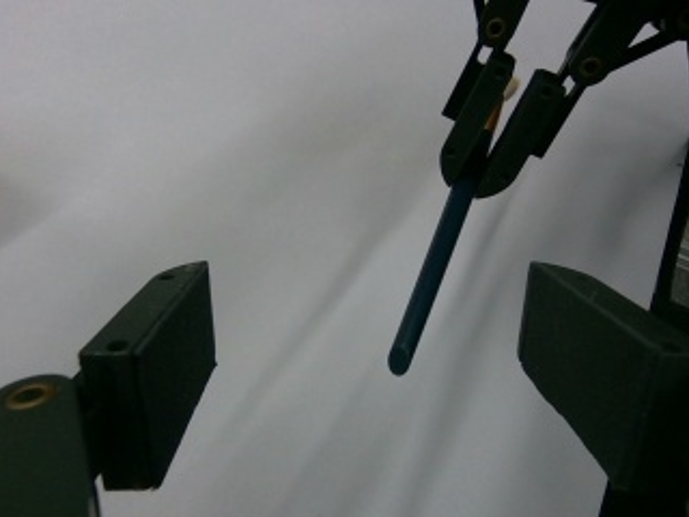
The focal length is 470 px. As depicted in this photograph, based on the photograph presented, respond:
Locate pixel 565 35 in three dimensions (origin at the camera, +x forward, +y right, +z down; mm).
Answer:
(381, 178, -180)

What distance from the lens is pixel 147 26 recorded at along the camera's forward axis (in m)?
0.343

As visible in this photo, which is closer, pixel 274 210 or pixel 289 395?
pixel 289 395

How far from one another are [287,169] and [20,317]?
0.144 metres

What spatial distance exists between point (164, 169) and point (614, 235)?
241mm

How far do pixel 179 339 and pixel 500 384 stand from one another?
14.5cm

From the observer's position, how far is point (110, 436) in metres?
0.068

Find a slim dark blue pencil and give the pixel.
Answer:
(431,263)

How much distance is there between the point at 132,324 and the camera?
73 mm

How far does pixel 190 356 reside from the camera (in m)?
0.086

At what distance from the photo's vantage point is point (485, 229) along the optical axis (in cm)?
24.3

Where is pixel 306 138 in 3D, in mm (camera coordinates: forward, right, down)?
(276, -23, -71)

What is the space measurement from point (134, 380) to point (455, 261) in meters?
0.182

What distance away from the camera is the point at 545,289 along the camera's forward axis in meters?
0.096

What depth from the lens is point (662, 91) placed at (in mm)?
343

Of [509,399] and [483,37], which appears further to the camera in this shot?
[509,399]

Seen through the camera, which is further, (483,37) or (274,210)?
(274,210)

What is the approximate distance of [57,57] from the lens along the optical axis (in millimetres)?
308
